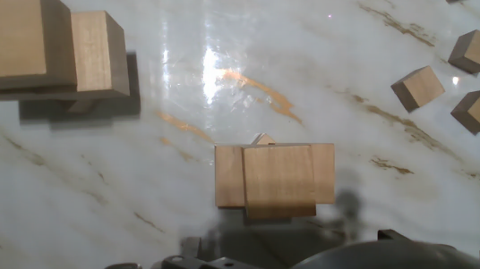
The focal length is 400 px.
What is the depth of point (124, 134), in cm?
42.8
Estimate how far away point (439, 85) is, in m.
0.396
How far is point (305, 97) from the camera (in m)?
0.426
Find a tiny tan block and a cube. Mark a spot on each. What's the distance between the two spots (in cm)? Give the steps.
Tiny tan block: at (418, 88), depth: about 39.5 cm
Cube: at (474, 112), depth: about 39.7 cm
Difference across the image: about 6.0 cm
Depth difference = 39.7 - 39.5 = 0.2 cm
Distance = sqrt(difference across the image^2 + depth difference^2) = sqrt(6.0^2 + 0.2^2) = 6.0 cm
